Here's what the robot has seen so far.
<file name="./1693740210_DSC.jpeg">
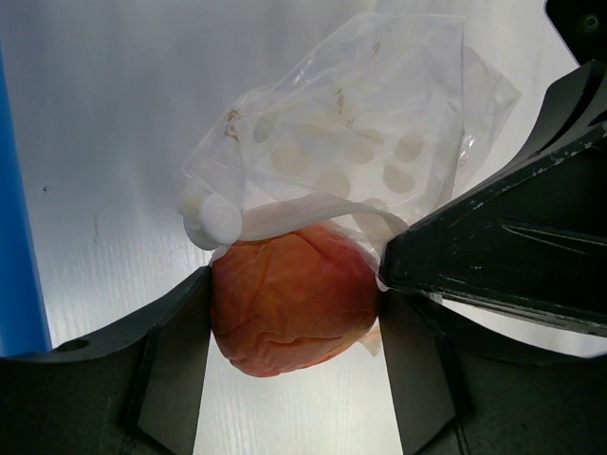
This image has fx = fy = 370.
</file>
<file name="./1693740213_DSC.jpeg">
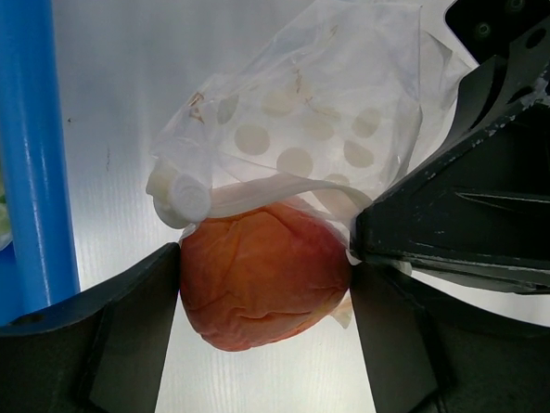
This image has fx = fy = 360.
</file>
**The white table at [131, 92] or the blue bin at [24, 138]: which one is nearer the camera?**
blue bin

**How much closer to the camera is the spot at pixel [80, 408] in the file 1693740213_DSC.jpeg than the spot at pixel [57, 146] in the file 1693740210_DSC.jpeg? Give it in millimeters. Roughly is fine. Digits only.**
116

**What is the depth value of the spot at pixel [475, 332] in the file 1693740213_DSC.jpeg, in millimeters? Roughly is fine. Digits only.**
61

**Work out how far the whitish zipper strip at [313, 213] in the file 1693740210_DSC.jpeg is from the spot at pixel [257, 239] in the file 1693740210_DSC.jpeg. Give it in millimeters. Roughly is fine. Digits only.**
20

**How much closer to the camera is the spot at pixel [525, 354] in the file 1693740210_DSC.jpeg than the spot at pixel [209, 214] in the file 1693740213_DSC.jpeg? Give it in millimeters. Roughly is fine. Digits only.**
59

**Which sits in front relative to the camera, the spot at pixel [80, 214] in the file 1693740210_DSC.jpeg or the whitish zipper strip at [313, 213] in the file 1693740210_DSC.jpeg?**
whitish zipper strip at [313, 213] in the file 1693740210_DSC.jpeg

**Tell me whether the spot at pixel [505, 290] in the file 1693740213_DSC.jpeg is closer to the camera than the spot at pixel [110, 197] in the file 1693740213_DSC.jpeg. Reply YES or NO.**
YES.

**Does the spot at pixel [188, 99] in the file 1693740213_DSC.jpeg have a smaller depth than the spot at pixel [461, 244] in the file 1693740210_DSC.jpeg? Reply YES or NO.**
NO.

